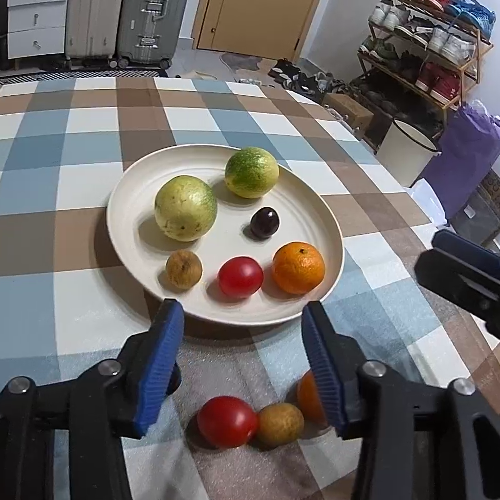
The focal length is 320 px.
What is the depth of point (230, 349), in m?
0.201
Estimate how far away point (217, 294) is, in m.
0.225
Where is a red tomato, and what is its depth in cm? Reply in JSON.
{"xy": [226, 421], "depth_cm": 14.2}
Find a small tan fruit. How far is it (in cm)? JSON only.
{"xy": [280, 421], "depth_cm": 15.0}
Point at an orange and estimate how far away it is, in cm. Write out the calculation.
Position in the image: (297, 271)
Edges: (275, 282), (319, 252)
Apparent span = √((319 − 275)² + (282 − 252)²) = 53 px
Real span ≈ 3.9 cm
Distance from the camera = focal length × real span / apparent span = 320 × 3.9 / 53 = 23.5 cm
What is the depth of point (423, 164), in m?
1.201
